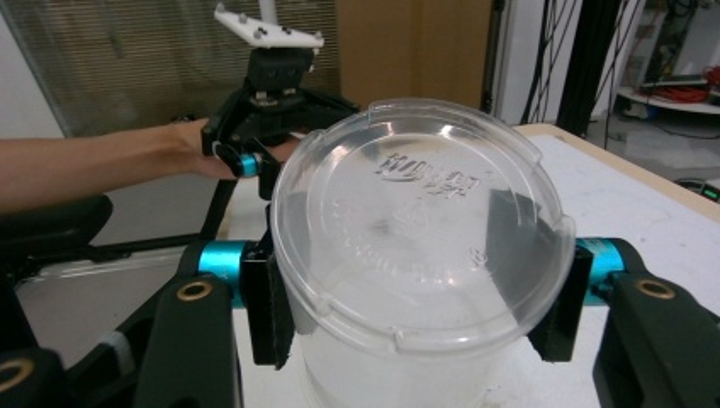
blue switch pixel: blue switch not found
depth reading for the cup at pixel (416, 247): 3.0 in
